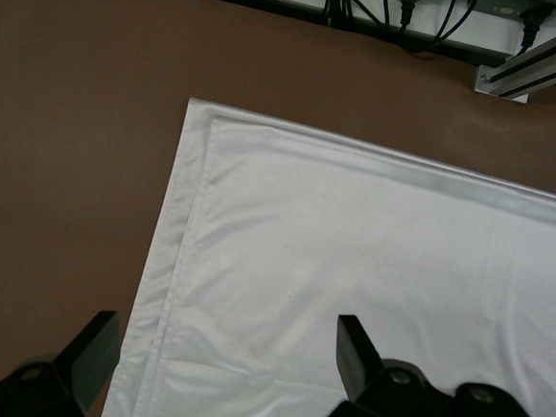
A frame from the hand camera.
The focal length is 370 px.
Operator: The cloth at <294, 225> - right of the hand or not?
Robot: yes
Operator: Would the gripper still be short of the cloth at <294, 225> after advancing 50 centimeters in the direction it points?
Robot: no
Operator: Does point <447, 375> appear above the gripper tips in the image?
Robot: no
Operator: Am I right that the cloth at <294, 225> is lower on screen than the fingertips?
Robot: no
